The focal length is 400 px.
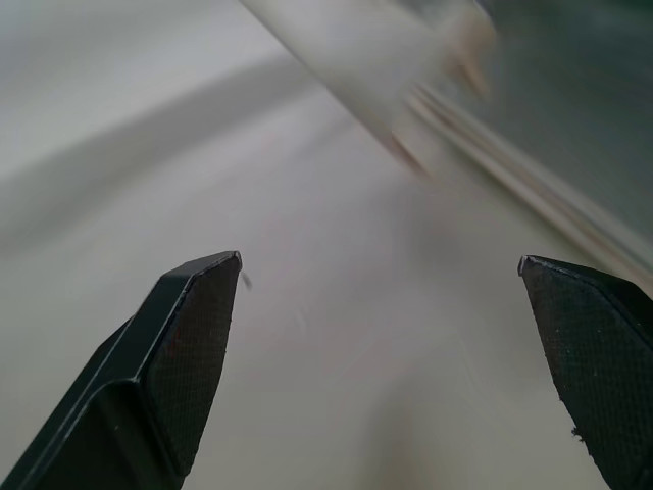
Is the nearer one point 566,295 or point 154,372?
point 154,372

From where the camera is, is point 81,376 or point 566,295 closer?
point 81,376

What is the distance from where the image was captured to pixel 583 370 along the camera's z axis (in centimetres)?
7.6

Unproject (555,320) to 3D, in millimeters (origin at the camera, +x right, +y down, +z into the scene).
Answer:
(50, 16, 86)

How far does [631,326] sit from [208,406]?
2.99 inches

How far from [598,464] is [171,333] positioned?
7.8cm

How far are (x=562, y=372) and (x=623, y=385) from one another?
0.018 m

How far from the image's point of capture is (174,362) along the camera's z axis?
0.065m

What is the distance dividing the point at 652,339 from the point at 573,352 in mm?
19

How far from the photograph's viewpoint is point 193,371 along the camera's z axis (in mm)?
71

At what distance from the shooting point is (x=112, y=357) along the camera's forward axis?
60 mm

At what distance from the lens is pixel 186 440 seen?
68 millimetres

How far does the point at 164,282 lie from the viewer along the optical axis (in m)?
0.075

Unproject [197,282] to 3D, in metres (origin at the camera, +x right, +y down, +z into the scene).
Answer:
(-0.023, 0.007, 0.075)

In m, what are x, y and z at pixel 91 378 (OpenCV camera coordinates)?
(-0.033, 0.019, 0.057)

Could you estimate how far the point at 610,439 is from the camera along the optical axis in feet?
0.223

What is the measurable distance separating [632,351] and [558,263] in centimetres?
2.9

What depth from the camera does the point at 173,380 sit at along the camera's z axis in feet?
0.212

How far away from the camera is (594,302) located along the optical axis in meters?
0.073

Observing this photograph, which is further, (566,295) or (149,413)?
(566,295)
